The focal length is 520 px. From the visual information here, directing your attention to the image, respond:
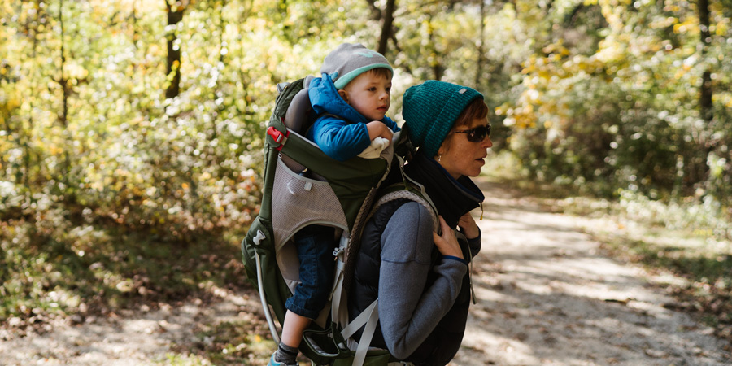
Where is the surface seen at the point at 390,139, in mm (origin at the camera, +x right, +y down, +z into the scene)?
(91, -159, 1895)

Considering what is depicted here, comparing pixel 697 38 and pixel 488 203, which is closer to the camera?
pixel 697 38

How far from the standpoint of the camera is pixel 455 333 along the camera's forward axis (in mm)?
1870

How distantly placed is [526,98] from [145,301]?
19.8ft

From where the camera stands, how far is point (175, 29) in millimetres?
6250

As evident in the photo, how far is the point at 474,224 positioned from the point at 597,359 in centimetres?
371

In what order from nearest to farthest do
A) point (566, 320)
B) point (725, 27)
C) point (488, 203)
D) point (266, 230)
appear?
point (266, 230), point (566, 320), point (725, 27), point (488, 203)

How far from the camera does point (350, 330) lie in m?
1.85

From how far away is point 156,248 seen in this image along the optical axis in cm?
651

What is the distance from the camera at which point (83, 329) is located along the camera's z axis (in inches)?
184

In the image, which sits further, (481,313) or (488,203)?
(488,203)

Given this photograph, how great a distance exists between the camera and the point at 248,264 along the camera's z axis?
80.6 inches

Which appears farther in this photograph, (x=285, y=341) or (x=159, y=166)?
(x=159, y=166)

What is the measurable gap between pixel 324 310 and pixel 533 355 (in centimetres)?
376

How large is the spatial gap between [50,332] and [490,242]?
7.00 metres

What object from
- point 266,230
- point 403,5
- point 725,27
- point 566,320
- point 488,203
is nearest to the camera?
point 266,230

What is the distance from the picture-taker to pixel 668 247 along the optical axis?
8.50 m

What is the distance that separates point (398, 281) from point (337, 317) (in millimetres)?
375

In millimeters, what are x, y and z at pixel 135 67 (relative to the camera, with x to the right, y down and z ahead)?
(-3205, -1600, 7191)

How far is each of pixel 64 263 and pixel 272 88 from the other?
3.05m

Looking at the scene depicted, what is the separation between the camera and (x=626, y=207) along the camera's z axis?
11531 mm

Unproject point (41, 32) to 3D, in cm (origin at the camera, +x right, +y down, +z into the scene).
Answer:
(-419, -195, 670)

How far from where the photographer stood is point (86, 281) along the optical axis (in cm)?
545
